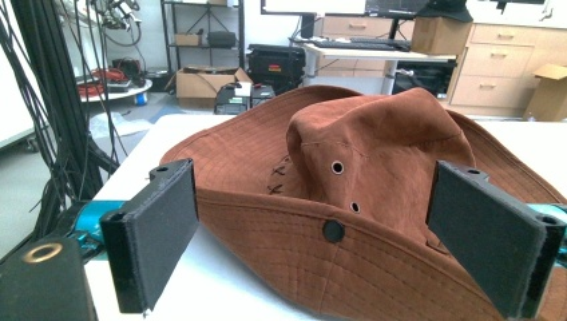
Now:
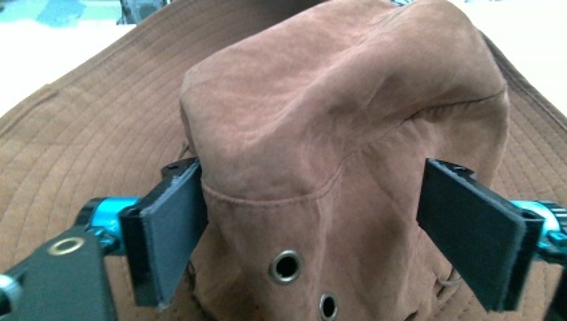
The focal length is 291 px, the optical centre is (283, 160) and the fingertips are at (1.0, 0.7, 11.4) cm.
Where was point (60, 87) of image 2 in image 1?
[211, 131]
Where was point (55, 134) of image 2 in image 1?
[206, 152]
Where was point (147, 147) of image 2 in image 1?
[251, 169]
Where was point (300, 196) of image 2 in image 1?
[345, 144]
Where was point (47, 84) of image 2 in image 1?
[205, 129]
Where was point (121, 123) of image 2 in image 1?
[237, 155]
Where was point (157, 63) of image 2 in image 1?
[260, 129]
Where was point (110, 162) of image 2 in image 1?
[232, 171]
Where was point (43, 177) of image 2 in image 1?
[200, 169]
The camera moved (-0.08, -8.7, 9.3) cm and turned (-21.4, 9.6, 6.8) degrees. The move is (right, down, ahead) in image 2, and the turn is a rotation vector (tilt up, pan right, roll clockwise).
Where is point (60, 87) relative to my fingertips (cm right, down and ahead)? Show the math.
Match in image 1: (211, 131)
Lens distortion: small
Without the rotation = (211, 131) rotated by (21.4, -9.6, -6.8) degrees = (133, 19)
Disparity in x = 133 − 60 = 73 px
Pixels from centre = 133 − 283 = -150 px
Depth = (focal length × move right − pixels from centre × move ahead) ÷ disparity = (291 × (-0.08) − (-150) × 9.3) ÷ 73 = (-23.28 − (-1395)) ÷ 73 = 1371.72 ÷ 73 = 18.8 cm
Right of the camera = (x − centre x) × depth ÷ focal length = (60 − 283) × 18.8 ÷ 291 = -14.4 cm
Down from the camera = (y − centre y) × depth ÷ focal length = (87 − 160) × 18.8 ÷ 291 = -4.7 cm
From the fingertips = (right, down, depth) − fingertips = (-14.4, -4.7, 18.8) − (1.0, 0.7, 11.4) = (-15.4, -5.4, 7.4) cm
Between the fingers? no
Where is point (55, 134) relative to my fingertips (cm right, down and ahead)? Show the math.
Match in image 1: (206, 152)
Lens distortion: small
Without the rotation = (206, 152) rotated by (21.4, -9.6, -6.8) degrees = (134, 47)
Disparity in y = 47 − 134 = -87 px
Pixels from centre = 47 − 160 = -113 px
Depth = (focal length × move down − pixels from centre × move ahead) ÷ disparity = (291 × (-8.7) − (-113) × 9.3) ÷ (-87) = (-2531.7 − (-1050.9)) ÷ (-87) = -1480.8 ÷ (-87) = 17.0 cm
Right of the camera ≈ -13.5 cm
Down from the camera ≈ -1.5 cm
From the fingertips = (right, down, depth) − fingertips = (-13.5, -1.5, 17.0) − (1.0, 0.7, 11.4) = (-14.5, -2.2, 5.6) cm
Between the fingers? no
